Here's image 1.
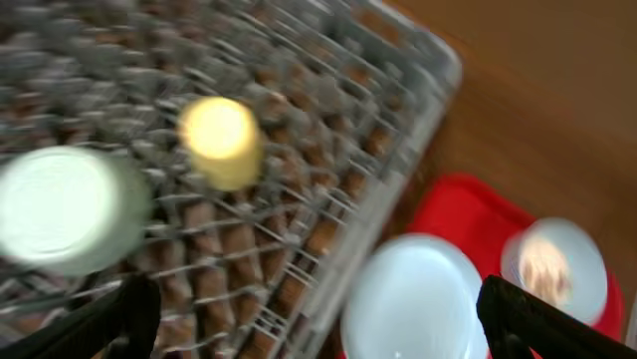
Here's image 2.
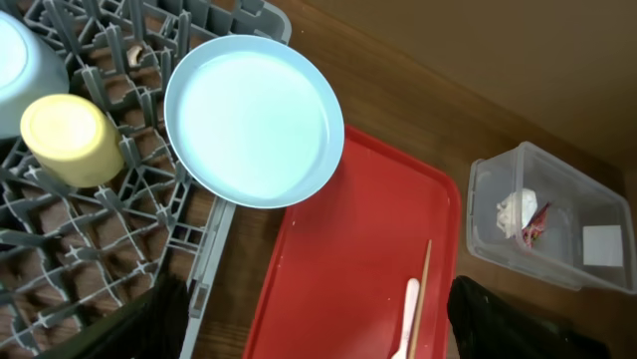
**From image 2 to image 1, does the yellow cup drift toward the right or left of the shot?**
right

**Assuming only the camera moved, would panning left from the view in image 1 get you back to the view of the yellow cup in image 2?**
no

